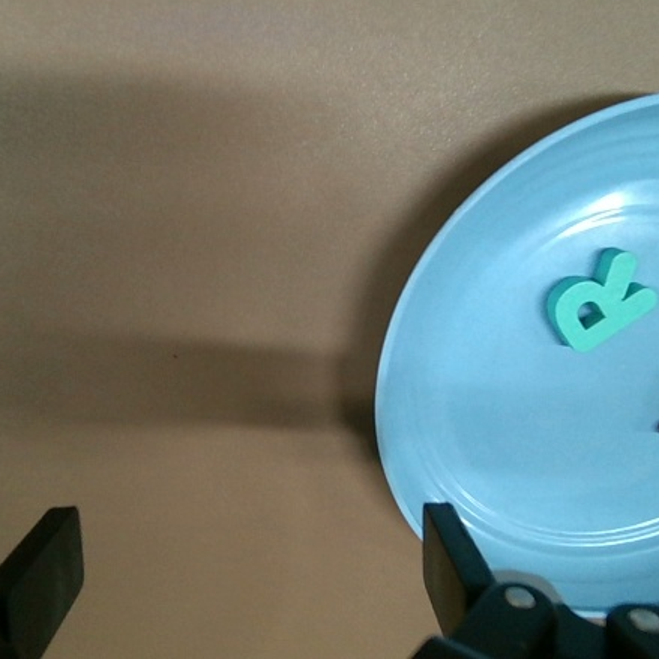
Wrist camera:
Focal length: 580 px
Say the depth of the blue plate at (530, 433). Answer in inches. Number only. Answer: 8.9
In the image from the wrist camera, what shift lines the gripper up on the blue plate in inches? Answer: 4.1 right, 0.0 up
